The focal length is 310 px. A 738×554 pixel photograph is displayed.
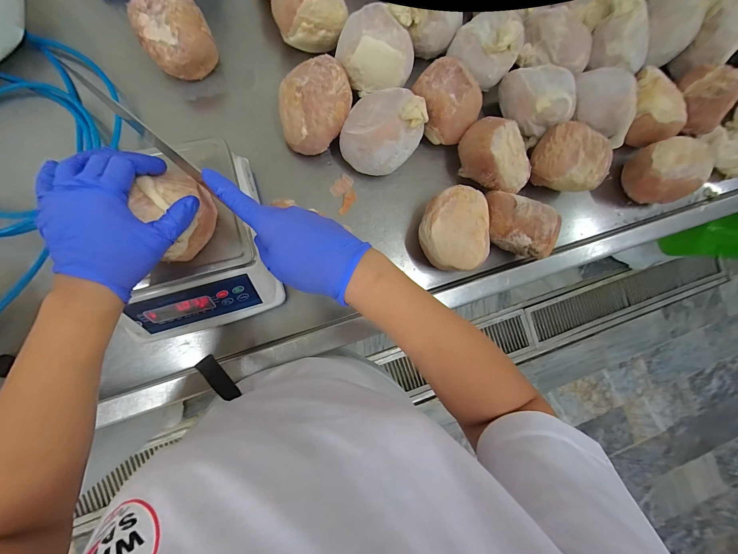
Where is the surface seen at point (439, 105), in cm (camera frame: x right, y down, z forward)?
(12.1, -29.2, 53.3)

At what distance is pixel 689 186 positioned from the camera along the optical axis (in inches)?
24.02

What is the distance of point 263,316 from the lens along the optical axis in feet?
1.76

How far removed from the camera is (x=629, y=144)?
0.65m

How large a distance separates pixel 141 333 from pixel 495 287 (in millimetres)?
563

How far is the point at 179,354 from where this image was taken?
524 mm

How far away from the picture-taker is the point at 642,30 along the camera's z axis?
0.60 meters

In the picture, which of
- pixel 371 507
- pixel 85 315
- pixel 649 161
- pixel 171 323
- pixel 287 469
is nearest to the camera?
pixel 371 507

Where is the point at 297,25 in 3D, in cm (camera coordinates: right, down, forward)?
(-11.5, -40.5, 50.3)

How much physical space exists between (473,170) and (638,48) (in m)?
0.44

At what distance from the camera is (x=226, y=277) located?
0.42 metres

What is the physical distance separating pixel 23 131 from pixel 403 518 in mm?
807

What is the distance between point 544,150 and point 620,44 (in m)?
0.27

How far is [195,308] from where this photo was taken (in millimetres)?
454

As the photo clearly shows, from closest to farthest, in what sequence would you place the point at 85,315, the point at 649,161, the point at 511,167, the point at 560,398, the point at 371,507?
the point at 371,507 < the point at 85,315 < the point at 511,167 < the point at 649,161 < the point at 560,398

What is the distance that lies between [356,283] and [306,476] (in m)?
0.14

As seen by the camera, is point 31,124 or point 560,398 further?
point 560,398

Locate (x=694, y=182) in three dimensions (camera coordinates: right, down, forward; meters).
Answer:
(0.626, -0.181, 0.600)

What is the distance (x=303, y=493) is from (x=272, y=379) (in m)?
0.23

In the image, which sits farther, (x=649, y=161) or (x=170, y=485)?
(x=649, y=161)

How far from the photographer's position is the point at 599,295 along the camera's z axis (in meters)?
1.66

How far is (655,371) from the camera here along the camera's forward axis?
1618mm

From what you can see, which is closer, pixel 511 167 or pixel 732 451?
pixel 511 167
